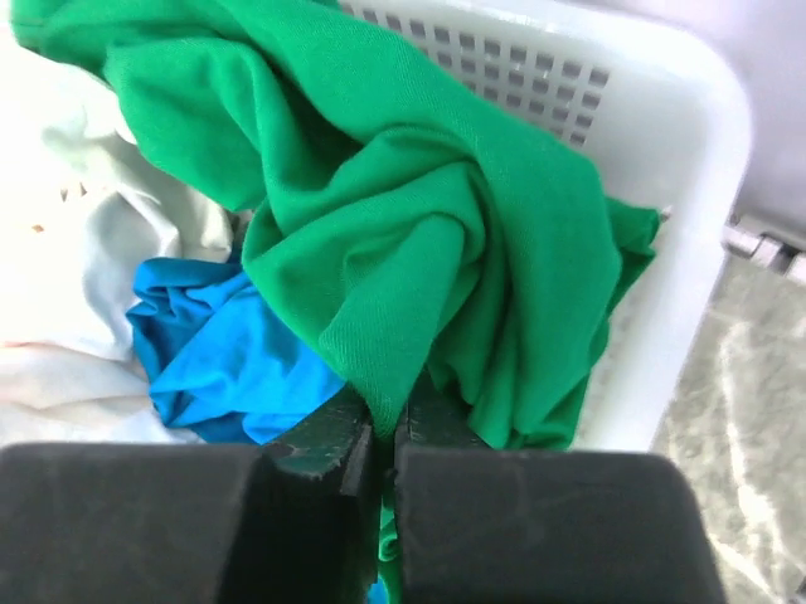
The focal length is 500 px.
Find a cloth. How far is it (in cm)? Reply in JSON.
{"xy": [426, 229], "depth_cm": 12.5}
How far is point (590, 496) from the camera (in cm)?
3.2
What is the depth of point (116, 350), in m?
0.242
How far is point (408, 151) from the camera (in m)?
0.136
